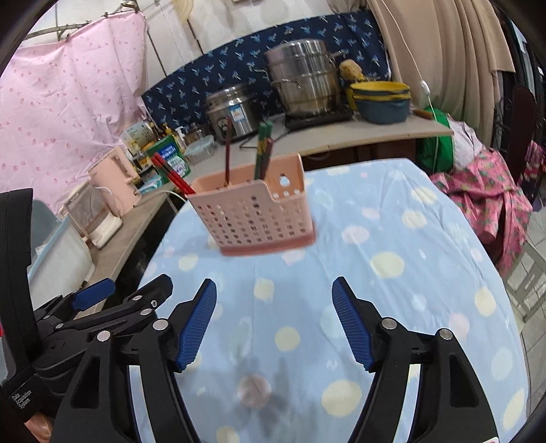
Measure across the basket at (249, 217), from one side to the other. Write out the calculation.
Real span ≈ 15.9 cm
Edge pixels: (242, 165), (258, 253)
Apparent span = √((258 − 242)² + (253 − 165)²) = 89 px
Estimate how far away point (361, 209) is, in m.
0.391
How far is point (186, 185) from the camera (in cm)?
31.6
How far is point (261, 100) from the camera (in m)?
1.040
